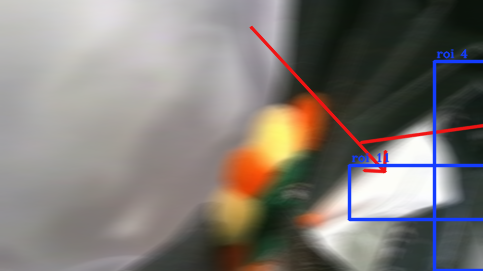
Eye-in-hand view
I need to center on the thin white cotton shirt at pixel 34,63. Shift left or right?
Left.

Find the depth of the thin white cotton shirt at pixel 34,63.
162 millimetres.

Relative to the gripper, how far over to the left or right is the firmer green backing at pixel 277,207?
Right by 8 millimetres.

